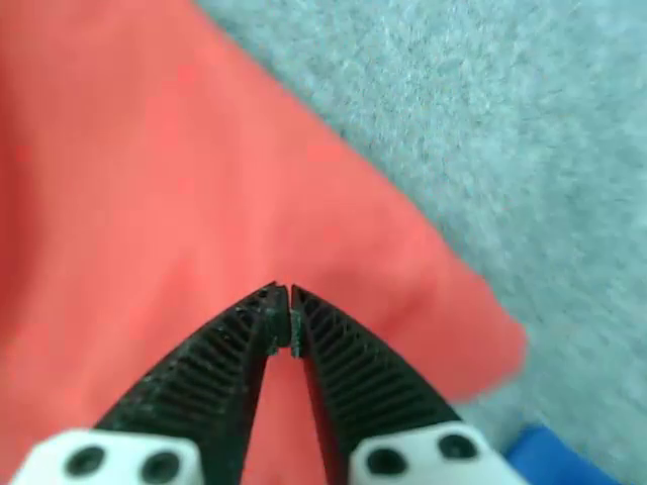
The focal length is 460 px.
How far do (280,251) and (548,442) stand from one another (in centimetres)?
13.3

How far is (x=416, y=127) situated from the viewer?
172 mm

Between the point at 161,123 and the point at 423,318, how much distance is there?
0.122 metres

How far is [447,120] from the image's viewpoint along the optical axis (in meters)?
0.173

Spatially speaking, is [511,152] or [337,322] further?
[511,152]

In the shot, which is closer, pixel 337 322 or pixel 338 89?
pixel 337 322

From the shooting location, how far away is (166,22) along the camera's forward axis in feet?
0.517

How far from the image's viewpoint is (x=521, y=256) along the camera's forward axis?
0.604 feet

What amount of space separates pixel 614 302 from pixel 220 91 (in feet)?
0.586

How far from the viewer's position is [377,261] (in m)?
0.175

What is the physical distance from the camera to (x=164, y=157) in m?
0.162

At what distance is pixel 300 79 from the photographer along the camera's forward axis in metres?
0.165

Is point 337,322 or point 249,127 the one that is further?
point 249,127

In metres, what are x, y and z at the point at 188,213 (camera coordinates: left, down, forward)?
(0.046, -0.008, 0.165)

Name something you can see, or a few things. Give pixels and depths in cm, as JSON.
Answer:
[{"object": "red shirt", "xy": [153, 182], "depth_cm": 16.3}, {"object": "blue shirt", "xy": [566, 460], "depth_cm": 18.5}]

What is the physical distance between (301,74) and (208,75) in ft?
0.107

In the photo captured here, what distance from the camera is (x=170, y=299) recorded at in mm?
168

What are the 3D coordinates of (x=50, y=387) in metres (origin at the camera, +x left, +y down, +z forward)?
(0.097, 0.056, 0.168)
